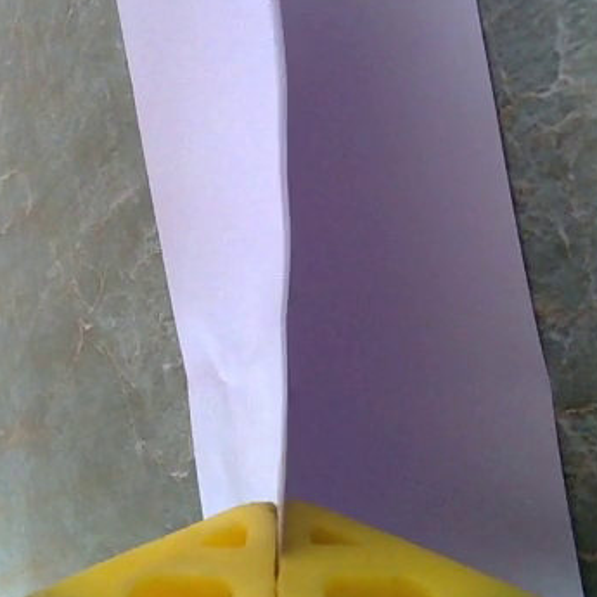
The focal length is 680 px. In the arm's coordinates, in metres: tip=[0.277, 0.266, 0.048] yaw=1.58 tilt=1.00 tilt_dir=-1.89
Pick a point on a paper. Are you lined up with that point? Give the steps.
Paper: pixel (378, 217)
Going straight down, the gripper lands at: (424, 481)
Error right in the picture ≈ -0.013 m
Error up in the picture ≈ 0.041 m
Picture right, in the arm's axes = (cos(yaw), sin(yaw)) = (cos(1.58), sin(1.58)) = (-0.009, 1.000)
Picture up, in the arm's axes = (-sin(yaw), cos(yaw)) = (-1.000, -0.009)
Move = error right × picture right + error up × picture up = -0.013 × (-0.009, 1.000) + 0.041 × (-1.000, -0.009) = (-0.041, -0.013) m
Target = tip + move = (0.277, 0.266) + (-0.041, -0.013) = (0.236, 0.253) m
Length of the move = √((-0.041)² + (-0.013)²) = 0.043 m
Lined up (within 0.02 m)? 0.043 ≥ 0.02, so no
